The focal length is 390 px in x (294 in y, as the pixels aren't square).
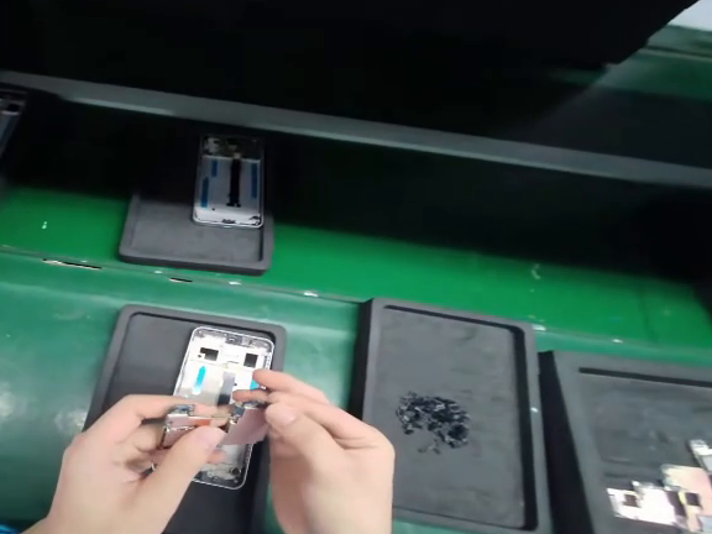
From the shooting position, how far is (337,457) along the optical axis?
205 mm

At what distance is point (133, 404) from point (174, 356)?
0.15 meters

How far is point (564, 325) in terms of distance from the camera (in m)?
0.57

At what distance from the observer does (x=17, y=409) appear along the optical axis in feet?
0.76

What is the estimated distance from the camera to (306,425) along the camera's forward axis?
201mm

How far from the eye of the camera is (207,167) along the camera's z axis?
454 millimetres

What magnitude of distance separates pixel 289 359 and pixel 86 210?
0.982ft

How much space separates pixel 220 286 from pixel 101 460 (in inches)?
10.46

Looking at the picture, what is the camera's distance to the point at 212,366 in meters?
0.32

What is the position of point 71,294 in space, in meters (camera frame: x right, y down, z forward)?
(-0.253, 0.023, 0.308)

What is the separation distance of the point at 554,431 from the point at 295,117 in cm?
52.9

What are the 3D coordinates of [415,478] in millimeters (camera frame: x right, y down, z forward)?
(56, 238, 356)

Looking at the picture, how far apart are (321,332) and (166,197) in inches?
9.98

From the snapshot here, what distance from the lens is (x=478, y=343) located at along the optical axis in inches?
18.41

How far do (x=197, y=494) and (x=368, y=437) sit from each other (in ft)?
0.51

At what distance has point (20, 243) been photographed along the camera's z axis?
31.2 cm

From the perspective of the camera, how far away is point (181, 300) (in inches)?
13.88

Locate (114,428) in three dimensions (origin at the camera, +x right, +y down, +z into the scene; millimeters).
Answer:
(-106, 104, 152)
